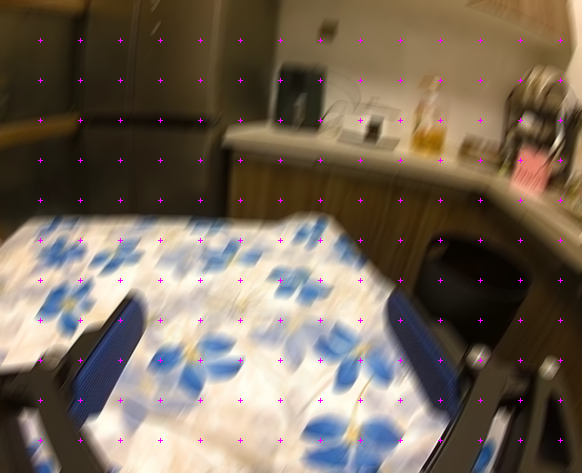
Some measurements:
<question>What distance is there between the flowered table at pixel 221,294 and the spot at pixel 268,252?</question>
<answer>17.2 centimetres</answer>
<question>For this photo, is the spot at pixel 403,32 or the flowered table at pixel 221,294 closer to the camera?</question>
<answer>the flowered table at pixel 221,294</answer>
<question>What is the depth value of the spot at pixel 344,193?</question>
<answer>104.7 centimetres</answer>
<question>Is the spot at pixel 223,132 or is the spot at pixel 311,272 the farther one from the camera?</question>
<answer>the spot at pixel 223,132</answer>
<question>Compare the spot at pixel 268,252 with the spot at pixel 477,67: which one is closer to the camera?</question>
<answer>the spot at pixel 268,252</answer>
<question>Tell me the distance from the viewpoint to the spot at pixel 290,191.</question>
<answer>109.2 centimetres</answer>
